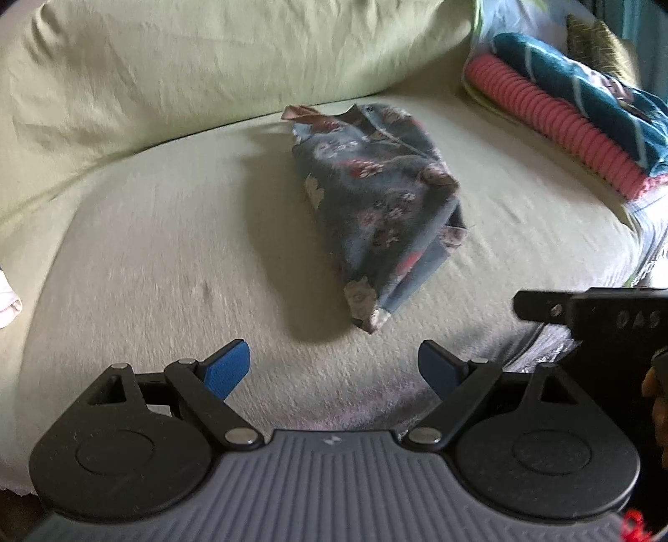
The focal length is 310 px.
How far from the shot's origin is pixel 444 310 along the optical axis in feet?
0.847

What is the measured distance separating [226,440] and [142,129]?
2.246ft

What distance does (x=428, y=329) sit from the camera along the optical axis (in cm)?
24.7

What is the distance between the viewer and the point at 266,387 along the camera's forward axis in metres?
0.219

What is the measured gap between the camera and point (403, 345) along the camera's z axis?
238 mm

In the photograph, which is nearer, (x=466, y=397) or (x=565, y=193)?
(x=466, y=397)

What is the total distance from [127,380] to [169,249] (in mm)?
288

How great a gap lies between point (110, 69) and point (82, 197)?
26.9 cm

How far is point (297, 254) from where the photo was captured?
12.08 inches

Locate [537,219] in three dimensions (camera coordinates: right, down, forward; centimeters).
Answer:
(25.1, -6.6, 33.1)

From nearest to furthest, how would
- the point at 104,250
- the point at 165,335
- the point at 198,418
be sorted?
the point at 198,418 < the point at 165,335 < the point at 104,250

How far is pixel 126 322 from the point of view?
0.261 meters

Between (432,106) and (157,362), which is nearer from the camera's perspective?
(157,362)

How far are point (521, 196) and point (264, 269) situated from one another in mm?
337

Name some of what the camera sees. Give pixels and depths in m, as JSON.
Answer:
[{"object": "pale green sofa seat", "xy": [167, 267], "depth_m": 0.309}, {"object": "green backrest", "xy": [209, 67], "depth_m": 0.476}, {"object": "blue floral cloth shopping bag", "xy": [376, 200], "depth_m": 0.279}]

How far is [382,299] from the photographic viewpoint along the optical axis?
23.5 centimetres

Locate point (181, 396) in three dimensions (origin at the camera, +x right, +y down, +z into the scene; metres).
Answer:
(-0.043, 0.035, 0.076)

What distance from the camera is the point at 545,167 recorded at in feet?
1.369
